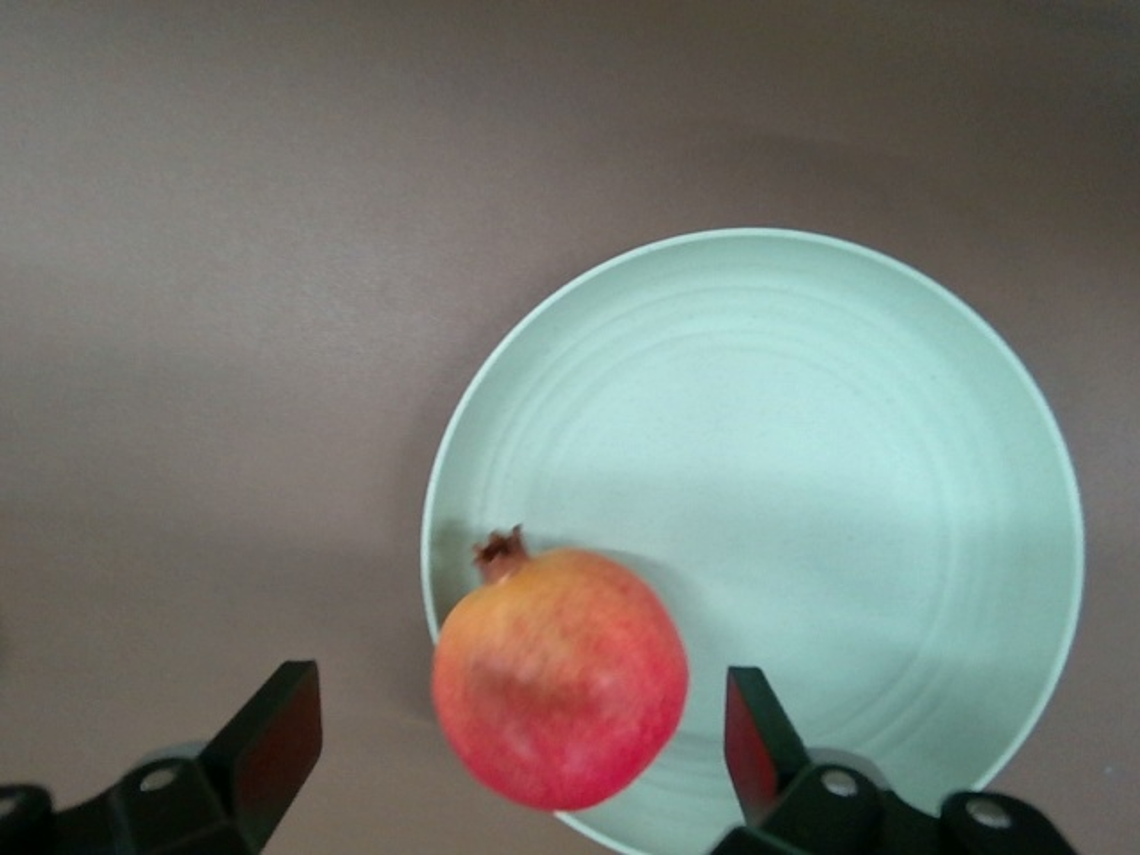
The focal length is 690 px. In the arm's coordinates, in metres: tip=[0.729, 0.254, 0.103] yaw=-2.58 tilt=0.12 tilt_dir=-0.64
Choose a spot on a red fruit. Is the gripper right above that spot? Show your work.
Red fruit: pixel (560, 672)
Where the gripper would land: (539, 643)
Offset right in the image ≈ 0.005 m
Offset up in the image ≈ -0.008 m
Image right, in the arm's axes = (cos(yaw), sin(yaw)) = (cos(-2.58), sin(-2.58)) = (-0.846, -0.533)
Image up, in the arm's axes = (-sin(yaw), cos(yaw)) = (0.533, -0.846)
Move = offset right × image right + offset up × image up = 0.005 × (-0.846, -0.533) + (-0.008) × (0.533, -0.846) = (-0.008, 0.004) m
Target = tip + move = (0.729, 0.254) + (-0.008, 0.004) = (0.721, 0.258) m
Length of the move = √((-0.008)² + 0.004²) = 0.009 m
Lined up (within 0.02 m)? 0.009 < 0.02, so yes
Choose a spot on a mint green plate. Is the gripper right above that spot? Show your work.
Mint green plate: pixel (766, 417)
Where the gripper would land: (539, 643)
Offset right in the image ≈ 0.081 m
Offset up in the image ≈ 0.063 m
Image right, in the arm's axes = (cos(yaw), sin(yaw)) = (cos(-2.58), sin(-2.58)) = (-0.846, -0.533)
Image up, in the arm's axes = (-sin(yaw), cos(yaw)) = (0.533, -0.846)
Move = offset right × image right + offset up × image up = 0.081 × (-0.846, -0.533) + 0.063 × (0.533, -0.846) = (-0.035, -0.096) m
Target = tip + move = (0.729, 0.254) + (-0.035, -0.096) = (0.694, 0.158) m
Length of the move = √((-0.035)² + (-0.096)²) = 0.102 m
Lined up (within 0.02 m)? 0.102 ≥ 0.02, so no
